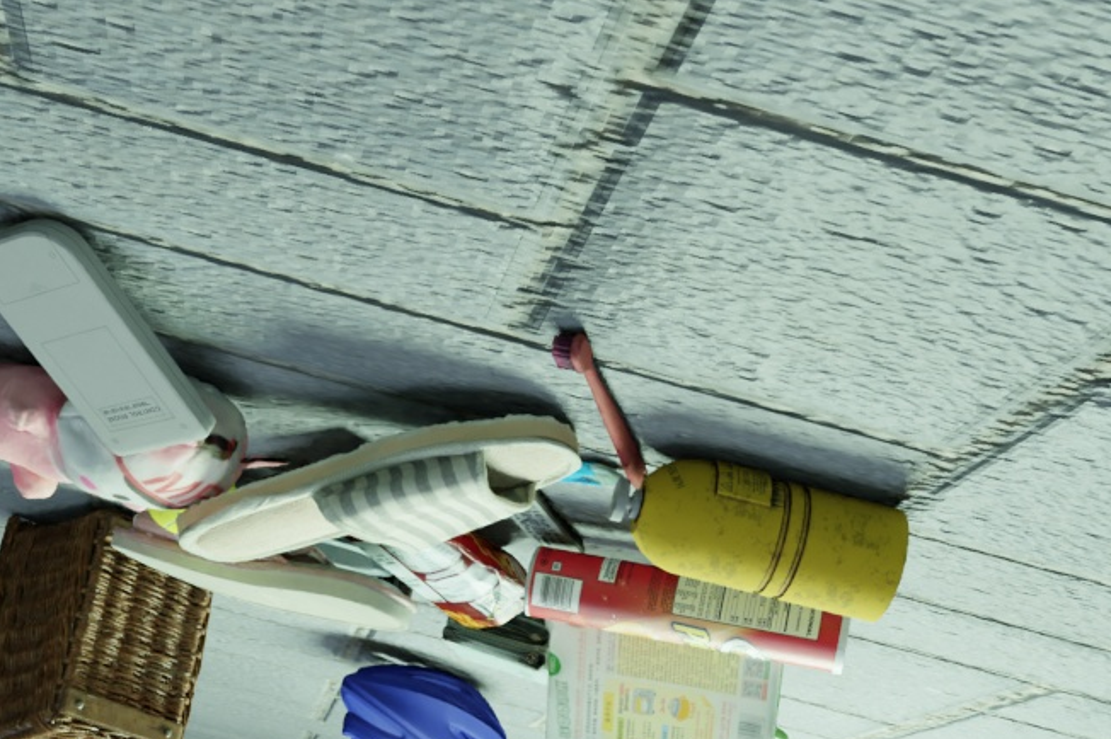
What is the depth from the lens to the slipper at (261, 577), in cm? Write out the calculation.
Opposite edges: (110, 536), (411, 617)
Actual size across the view ≈ 23.4 cm
Size in the image = sqrt((411 - 110)^2 + (617 - 536)^2) = 312 px
Focal length ≈ 1560 px
Depth = focal length * actual size / size in the image = 1560 * 23.4 / 312 = 117.0 cm
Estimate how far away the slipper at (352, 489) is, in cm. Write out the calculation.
Opposite edges: (178, 545), (577, 445)
Actual size across the view ≈ 25.3 cm
Size in the image = sqrt((577 - 178)^2 + (545 - 445)^2) = 411 px
Depth = focal length * actual size / size in the image = 1560 * 25.3 / 411 = 96.0 cm
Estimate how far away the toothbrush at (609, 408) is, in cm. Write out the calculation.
Opposite edges: (561, 327), (640, 489)
Actual size across the view ≈ 10.0 cm
Size in the image = sqrt((640 - 561)^2 + (489 - 327)^2) = 180 px
Depth = focal length * actual size / size in the image = 1560 * 10.0 / 180 = 86.7 cm
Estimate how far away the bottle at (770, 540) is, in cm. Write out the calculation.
Opposite edges: (639, 503), (904, 569)
Actual size across the view ≈ 15.9 cm
Size in the image = sqrt((904 - 639)^2 + (569 - 503)^2) = 273 px
Depth = focal length * actual size / size in the image = 1560 * 15.9 / 273 = 90.9 cm
